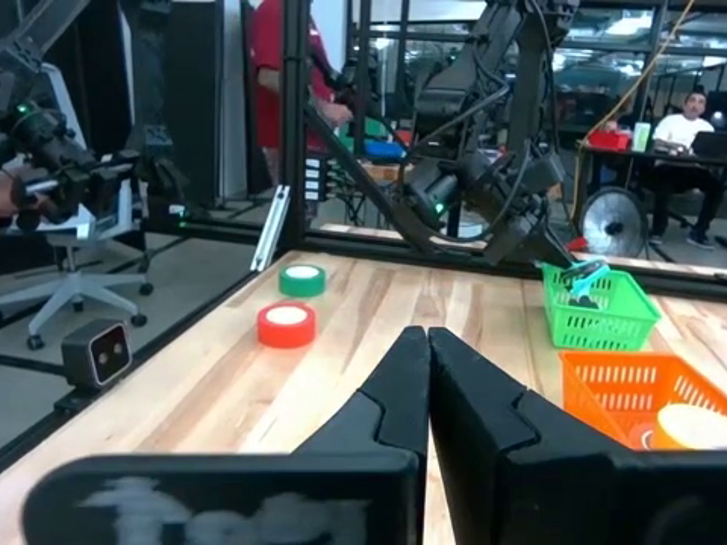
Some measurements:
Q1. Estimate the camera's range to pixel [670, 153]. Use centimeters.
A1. 323.5

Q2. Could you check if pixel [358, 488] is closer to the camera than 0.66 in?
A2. no

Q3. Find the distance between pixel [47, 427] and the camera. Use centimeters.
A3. 38.3

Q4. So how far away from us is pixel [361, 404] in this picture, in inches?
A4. 2.8

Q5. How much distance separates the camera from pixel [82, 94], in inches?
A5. 103.8

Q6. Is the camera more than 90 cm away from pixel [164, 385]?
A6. no

